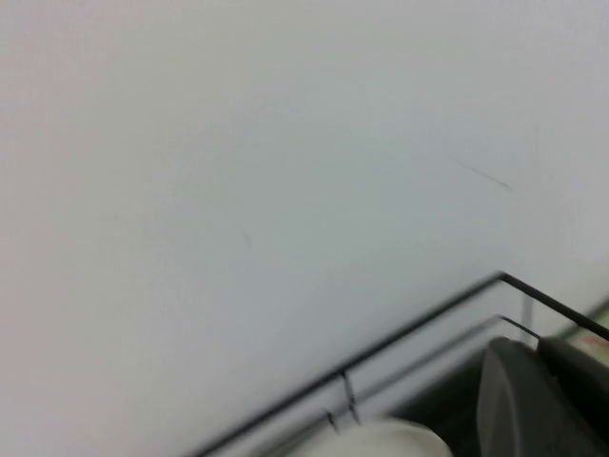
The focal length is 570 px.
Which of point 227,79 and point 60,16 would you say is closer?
point 60,16

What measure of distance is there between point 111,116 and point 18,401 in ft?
0.650

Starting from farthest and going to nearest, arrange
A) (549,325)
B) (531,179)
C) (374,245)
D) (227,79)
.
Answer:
(549,325), (531,179), (374,245), (227,79)

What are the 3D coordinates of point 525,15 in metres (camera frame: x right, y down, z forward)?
(0.171, -0.168, 0.441)

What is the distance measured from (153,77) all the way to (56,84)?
0.049 m

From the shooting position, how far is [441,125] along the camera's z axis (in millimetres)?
450

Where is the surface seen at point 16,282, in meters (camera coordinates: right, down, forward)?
(-0.162, 0.027, 0.331)

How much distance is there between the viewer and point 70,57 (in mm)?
287

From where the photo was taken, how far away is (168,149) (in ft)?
1.100

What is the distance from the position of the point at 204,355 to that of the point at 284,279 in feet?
0.272

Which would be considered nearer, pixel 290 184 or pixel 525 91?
pixel 290 184

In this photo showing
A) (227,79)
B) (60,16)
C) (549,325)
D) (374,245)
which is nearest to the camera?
(60,16)

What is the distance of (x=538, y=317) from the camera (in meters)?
0.666

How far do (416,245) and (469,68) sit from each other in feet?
0.508

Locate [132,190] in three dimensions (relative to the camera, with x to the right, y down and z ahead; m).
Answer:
(-0.098, -0.026, 0.336)

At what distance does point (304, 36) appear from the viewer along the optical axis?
34.6 centimetres

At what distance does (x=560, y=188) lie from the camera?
0.574 meters

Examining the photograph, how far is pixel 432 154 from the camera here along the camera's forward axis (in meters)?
0.463

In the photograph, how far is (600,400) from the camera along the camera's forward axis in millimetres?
87

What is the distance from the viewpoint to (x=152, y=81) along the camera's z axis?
12.25 inches

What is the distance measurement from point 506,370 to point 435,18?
1.142 ft

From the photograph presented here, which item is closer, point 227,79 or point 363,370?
point 227,79

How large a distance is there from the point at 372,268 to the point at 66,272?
0.249 metres
